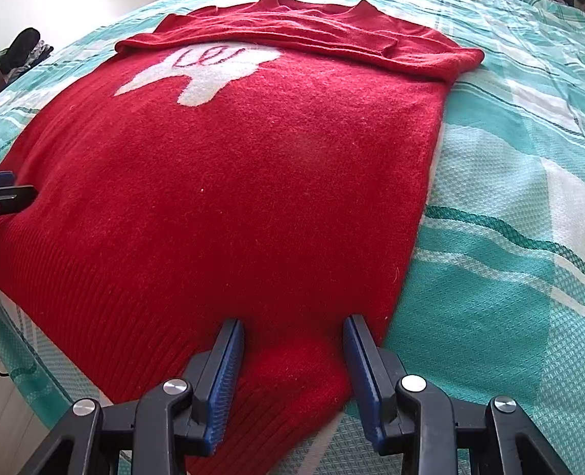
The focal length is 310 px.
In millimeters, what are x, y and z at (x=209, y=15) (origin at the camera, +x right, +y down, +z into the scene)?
(-119, -321, 358)

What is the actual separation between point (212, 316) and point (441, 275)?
3.28 inches

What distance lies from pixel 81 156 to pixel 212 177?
9.8 cm

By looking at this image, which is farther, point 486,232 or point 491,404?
point 486,232

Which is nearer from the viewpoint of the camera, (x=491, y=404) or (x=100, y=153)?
(x=491, y=404)

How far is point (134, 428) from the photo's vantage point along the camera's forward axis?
0.057m

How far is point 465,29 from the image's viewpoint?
1.121 ft

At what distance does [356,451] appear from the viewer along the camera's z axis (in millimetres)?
80

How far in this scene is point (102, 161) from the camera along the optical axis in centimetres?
14.5

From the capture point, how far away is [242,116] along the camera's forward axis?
150 millimetres

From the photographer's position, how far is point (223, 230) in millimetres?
119

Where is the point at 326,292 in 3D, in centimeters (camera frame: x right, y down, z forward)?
(1.2, 1.9, 10.8)

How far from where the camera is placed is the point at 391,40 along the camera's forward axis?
251 mm

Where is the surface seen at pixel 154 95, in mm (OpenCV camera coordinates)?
(-92, -96, 180)

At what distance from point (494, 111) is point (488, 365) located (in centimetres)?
19.1

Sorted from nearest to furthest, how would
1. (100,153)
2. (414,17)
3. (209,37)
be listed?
(100,153)
(209,37)
(414,17)

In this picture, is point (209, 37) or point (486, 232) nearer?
point (486, 232)

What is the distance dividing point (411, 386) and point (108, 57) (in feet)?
1.581

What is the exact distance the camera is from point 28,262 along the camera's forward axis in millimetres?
124

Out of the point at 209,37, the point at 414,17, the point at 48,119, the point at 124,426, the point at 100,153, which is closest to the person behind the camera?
the point at 124,426

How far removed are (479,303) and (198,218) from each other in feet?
0.360

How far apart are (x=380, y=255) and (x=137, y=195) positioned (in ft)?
0.351

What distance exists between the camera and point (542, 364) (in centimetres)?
7.6
